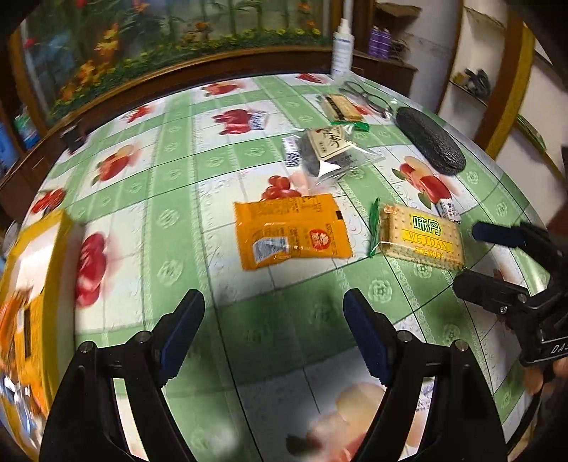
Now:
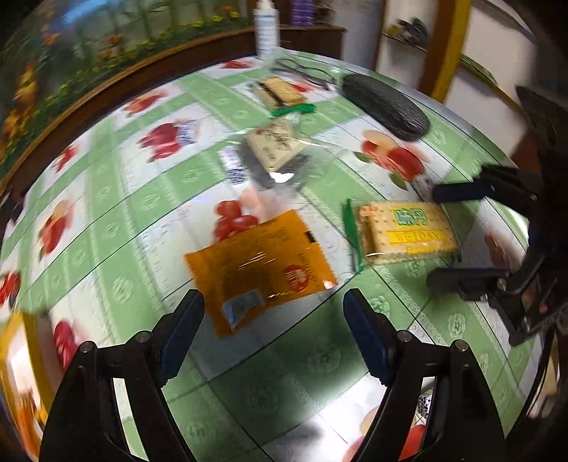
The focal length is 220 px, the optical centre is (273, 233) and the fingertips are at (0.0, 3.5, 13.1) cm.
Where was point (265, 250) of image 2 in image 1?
[300, 214]
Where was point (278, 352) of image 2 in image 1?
[286, 298]
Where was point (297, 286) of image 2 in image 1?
[319, 245]
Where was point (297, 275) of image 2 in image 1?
[321, 238]
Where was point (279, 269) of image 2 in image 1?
[308, 229]
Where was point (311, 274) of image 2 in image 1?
[332, 241]
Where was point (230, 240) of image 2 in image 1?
[275, 201]
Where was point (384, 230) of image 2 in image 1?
[400, 227]
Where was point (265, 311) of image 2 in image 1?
[287, 259]
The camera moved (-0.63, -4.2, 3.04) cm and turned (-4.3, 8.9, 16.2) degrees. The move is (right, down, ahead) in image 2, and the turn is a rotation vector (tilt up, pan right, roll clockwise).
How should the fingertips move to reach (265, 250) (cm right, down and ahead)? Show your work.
Same point in image 1: (300, 214)
Lens distortion: small
Without the rotation = (300, 214) rotated by (4.3, -8.9, -16.2) degrees = (257, 196)
Parallax in y = 196 - 250 = -54 px
Pixels from centre = 196 - 233 = -37 px
Depth = (focal length * move down - pixels from centre * move ahead) / parallax = (220 * (-4.2) - (-37) * 3.04) / (-54) = (-924 - (-112.48)) / (-54) = -811.52 / (-54) = 15.0 cm
Right of the camera = (x - centre x) * depth / focal length = (265 - 273) * 15.0 / 220 = -0.5 cm
Down from the camera = (y - centre y) * depth / focal length = (250 - 233) * 15.0 / 220 = 1.2 cm
Offset = (right, down, depth) - fingertips = (-0.5, 1.2, 15.0) - (0.0, 3.5, 13.1) = (-0.5, -2.3, 1.9) cm
Between the fingers? no
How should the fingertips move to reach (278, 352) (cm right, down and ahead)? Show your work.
Same point in image 1: (286, 298)
Lens distortion: too large to triangulate
Depth ≈ 12.4 cm
Right of the camera ≈ 0.3 cm
Down from the camera ≈ 7.5 cm
Offset = (right, down, depth) - fingertips = (0.3, 7.5, 12.4) - (0.0, 3.5, 13.1) = (0.3, 4.0, -0.7) cm
Between the fingers? no
